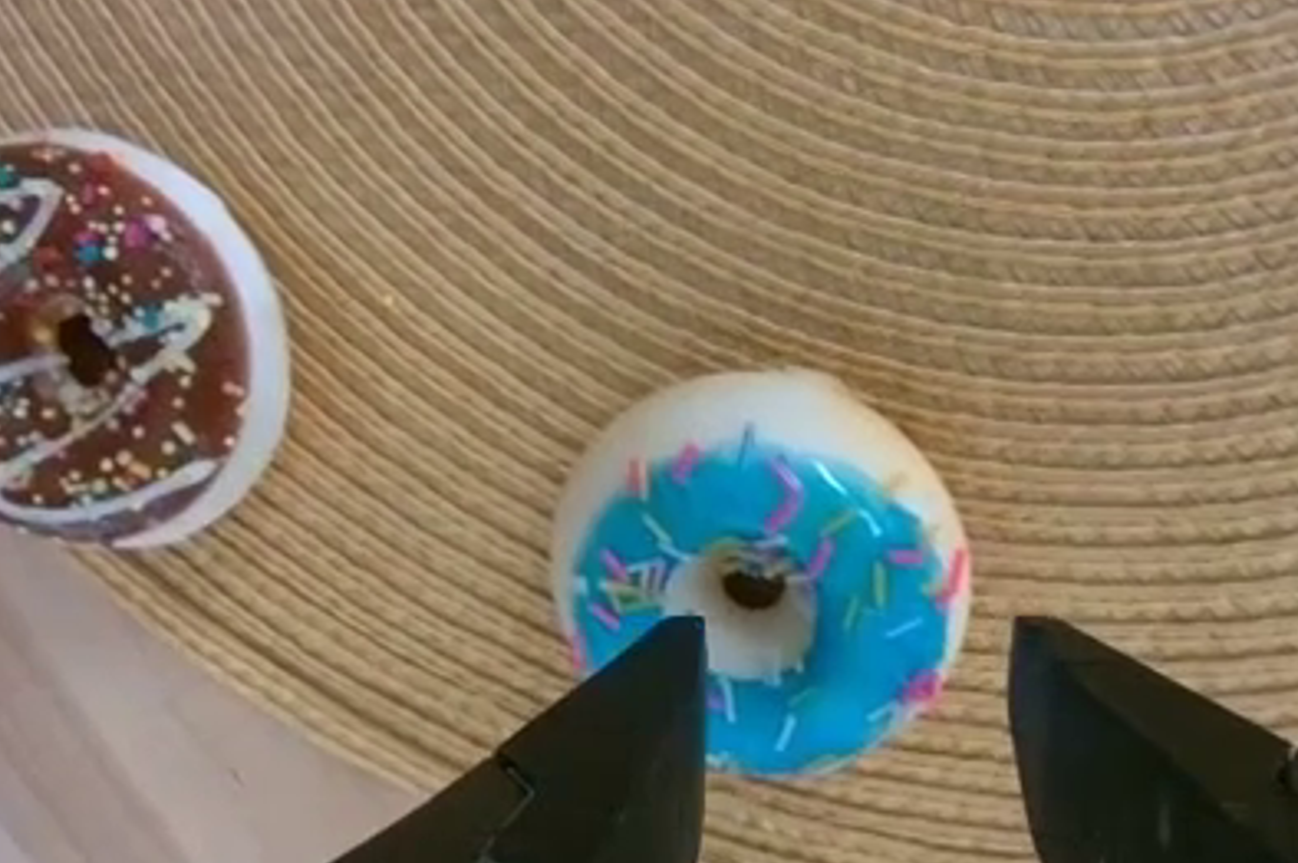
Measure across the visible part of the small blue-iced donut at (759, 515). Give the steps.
Physical span ~ 4.8 cm
Edge pixels: (593, 442), (937, 692)
Span in the image = sqrt((937 - 593)**2 + (692 - 442)**2) = 425 px
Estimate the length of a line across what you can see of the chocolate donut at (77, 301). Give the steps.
Physical span ~ 4.6 cm
Edge pixels: (82, 133), (82, 538)
Span in the image = 538 - 133 = 405 px
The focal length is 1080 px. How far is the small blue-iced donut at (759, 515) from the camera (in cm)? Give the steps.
Distance = focal length * physical span / span in the image = 1080 * 4.8 / 425 = 12.2 cm
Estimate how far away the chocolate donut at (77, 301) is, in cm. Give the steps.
Distance = focal length * physical span / span in the image = 1080 * 4.6 / 405 = 12.3 cm
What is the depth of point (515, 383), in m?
0.131
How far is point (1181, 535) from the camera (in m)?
0.125
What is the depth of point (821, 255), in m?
0.122
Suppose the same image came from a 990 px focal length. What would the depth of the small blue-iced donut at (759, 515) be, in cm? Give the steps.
Distance = focal length * physical span / span in the image = 990 * 4.8 / 425 = 11.2 cm
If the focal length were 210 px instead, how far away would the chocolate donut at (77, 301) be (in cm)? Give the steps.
Distance = focal length * physical span / span in the image = 210 * 4.6 / 405 = 2.4 cm
